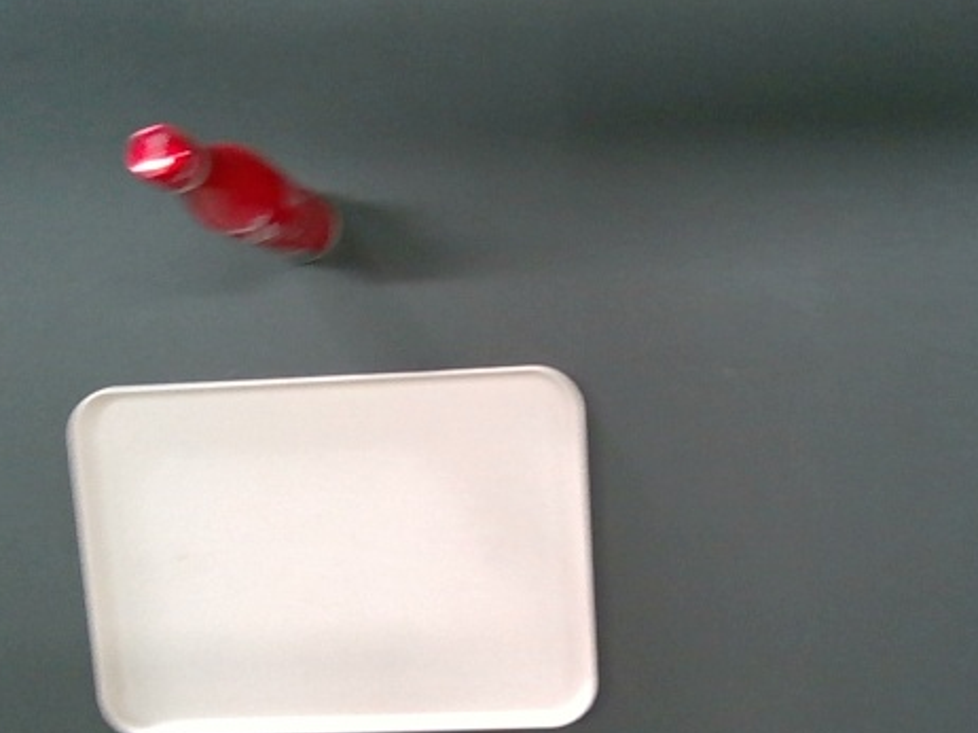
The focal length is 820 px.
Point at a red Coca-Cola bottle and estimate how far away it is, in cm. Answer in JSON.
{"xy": [229, 187], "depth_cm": 45.3}
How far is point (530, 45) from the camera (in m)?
0.571
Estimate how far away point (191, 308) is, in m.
0.597
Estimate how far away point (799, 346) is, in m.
0.587
